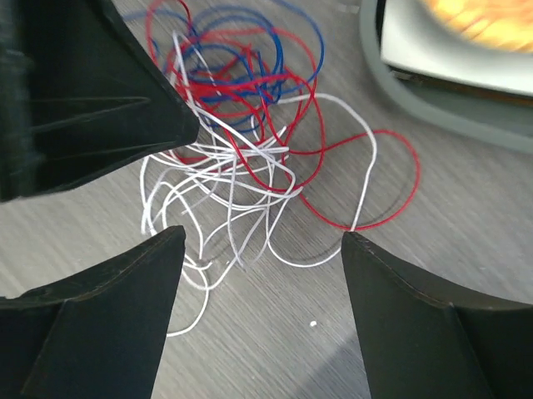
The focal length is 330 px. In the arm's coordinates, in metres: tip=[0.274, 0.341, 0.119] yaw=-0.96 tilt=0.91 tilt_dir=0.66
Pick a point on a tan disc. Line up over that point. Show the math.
Tan disc: at (496, 24)
Spot straight below the gripper: (272, 227)
Gap right in the picture ≈ 0.115 m
Gap up in the picture ≈ 0.105 m
Picture right, in the arm's axes = (cos(yaw), sin(yaw)) = (cos(-0.96), sin(-0.96)) = (0.574, -0.819)
Picture up, in the arm's axes = (-sin(yaw), cos(yaw)) = (0.819, 0.574)
Move = gap right · picture right + gap up · picture up = 0.115 · (0.574, -0.819) + 0.105 · (0.819, 0.574) = (0.152, -0.034) m
Target = tip + move = (0.274, 0.341) + (0.152, -0.034) = (0.426, 0.307) m
Length of the move = √(0.152² + (-0.034)²) = 0.156 m
Lined up already (within 0.02 m)? 0.156 ≥ 0.02, so no
